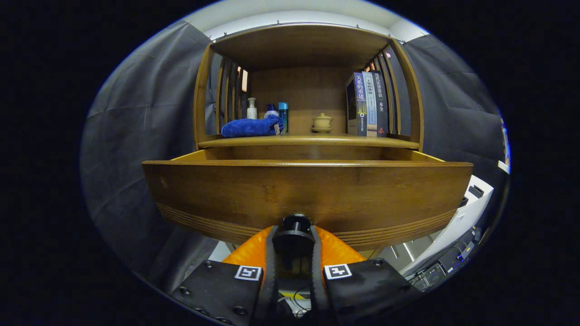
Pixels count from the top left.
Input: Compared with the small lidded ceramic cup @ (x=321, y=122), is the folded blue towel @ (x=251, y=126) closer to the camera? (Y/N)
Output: Y.
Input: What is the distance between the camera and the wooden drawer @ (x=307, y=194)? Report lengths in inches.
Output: 5.4 inches.
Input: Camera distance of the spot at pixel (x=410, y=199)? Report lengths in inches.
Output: 5.0 inches.
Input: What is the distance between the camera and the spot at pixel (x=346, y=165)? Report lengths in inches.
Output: 4.8 inches.
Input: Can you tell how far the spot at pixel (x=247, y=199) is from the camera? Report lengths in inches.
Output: 5.8 inches.
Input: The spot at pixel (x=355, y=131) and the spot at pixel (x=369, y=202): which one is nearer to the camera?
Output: The spot at pixel (x=369, y=202).
